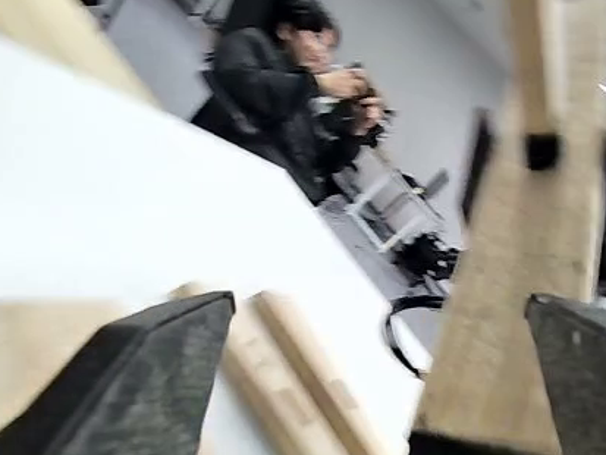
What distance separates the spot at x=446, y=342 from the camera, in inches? It's about 5 in away.
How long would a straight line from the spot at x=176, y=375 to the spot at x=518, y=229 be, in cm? Roughly 11 cm.
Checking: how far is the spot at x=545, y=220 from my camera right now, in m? The spot at x=545, y=220 sits about 0.13 m away.
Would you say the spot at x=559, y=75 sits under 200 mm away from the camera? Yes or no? yes
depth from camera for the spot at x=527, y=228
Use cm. It's 13 cm away.
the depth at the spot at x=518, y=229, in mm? Close to 136 mm.
